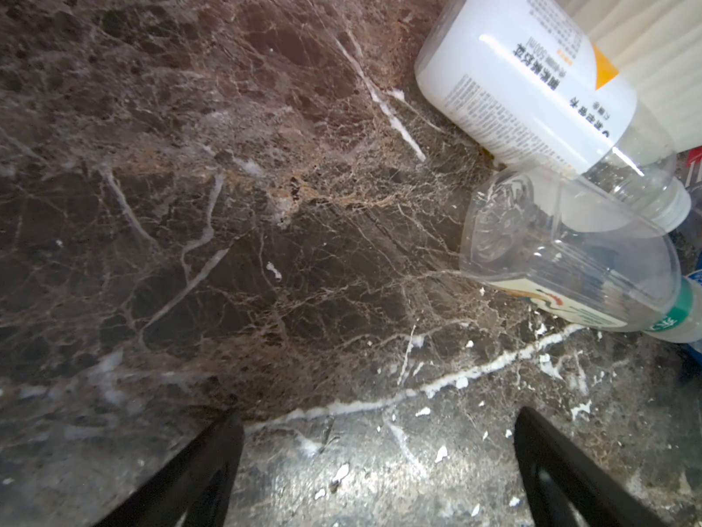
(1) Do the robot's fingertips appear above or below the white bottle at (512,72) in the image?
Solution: The robot's fingertips appear below the white bottle at (512,72) in the image.
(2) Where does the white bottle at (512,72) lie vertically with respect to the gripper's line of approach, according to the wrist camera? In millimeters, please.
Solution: I'd say 97 mm up.
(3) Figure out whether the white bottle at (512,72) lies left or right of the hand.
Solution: Right!
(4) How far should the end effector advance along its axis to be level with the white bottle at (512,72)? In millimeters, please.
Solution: 95 mm along the approach axis.
